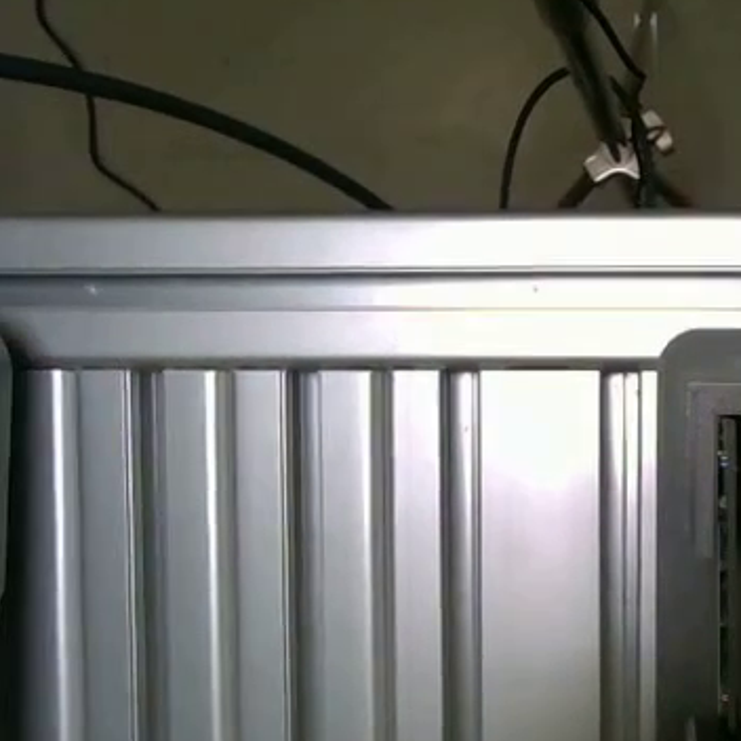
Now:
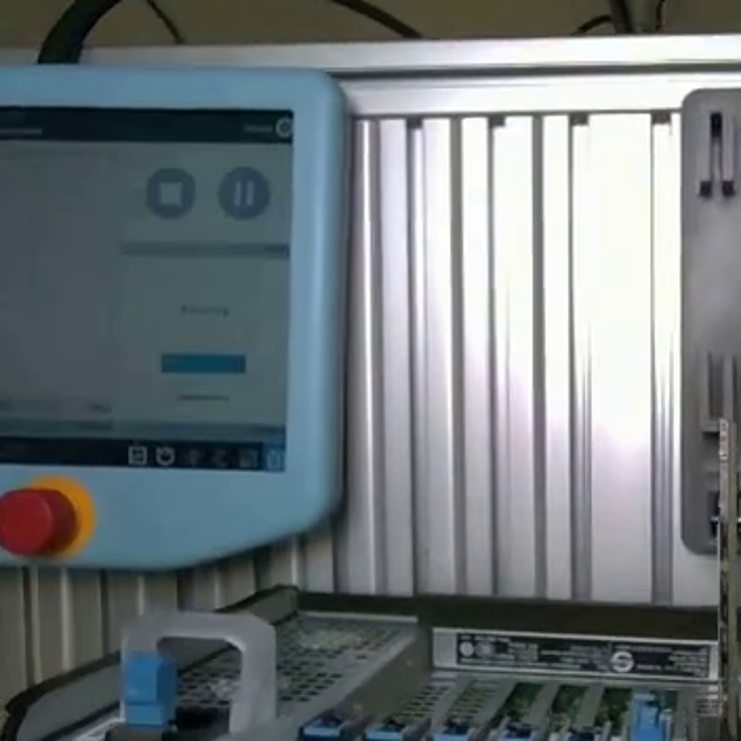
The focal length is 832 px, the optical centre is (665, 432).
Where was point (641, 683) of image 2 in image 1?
out of view
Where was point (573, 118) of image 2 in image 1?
[448, 372]
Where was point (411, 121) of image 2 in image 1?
[142, 372]
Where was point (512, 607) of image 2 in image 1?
out of view
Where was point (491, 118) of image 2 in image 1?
[292, 371]
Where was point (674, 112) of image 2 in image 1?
[646, 367]
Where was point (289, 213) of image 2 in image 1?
out of view
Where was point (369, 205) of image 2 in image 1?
[61, 532]
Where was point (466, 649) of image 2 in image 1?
out of view
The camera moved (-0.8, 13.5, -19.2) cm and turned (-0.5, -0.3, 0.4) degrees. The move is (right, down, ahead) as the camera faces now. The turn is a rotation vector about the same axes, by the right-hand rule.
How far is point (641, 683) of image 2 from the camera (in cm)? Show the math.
Same point in image 1: out of view, so can't triangulate
Depth ≈ 38.3 cm
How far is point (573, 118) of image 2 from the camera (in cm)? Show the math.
Same point in image 1: (448, 372)
Lens distortion: small
Without the rotation = (448, 372) rotated by (0.5, 0.3, -0.4) degrees = (452, 366)
Shift in y = 366 - 118 = 248 px
Pixels from centre = 366 - 432 = -66 px
Depth = (focal length · move down - pixels from centre · move ahead) / shift = (832 · 13.5 - (-66) · (-19.2)) / 248 = (11232 - 1267.2) / 248 = 9964.8 / 248 = 40.2 cm
